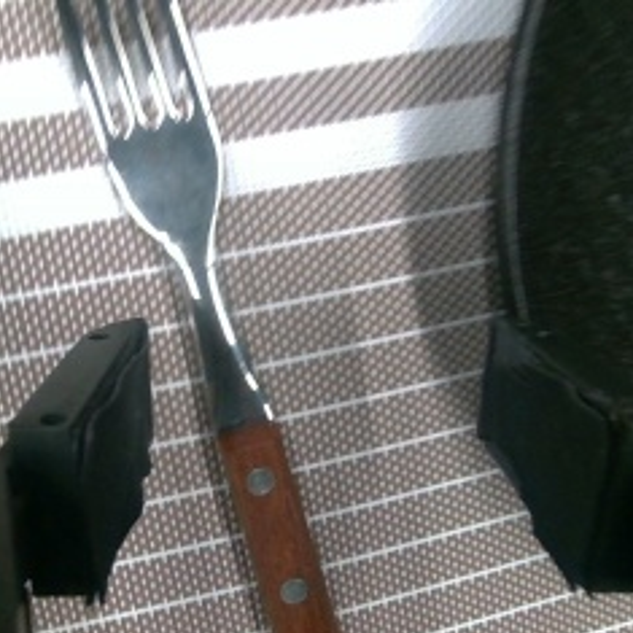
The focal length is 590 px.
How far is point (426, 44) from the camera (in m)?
0.125
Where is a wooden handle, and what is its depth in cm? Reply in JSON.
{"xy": [265, 491], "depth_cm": 12.4}
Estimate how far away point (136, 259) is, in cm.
12.5
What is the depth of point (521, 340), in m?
0.089
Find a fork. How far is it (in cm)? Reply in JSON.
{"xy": [157, 136], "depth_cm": 12.1}
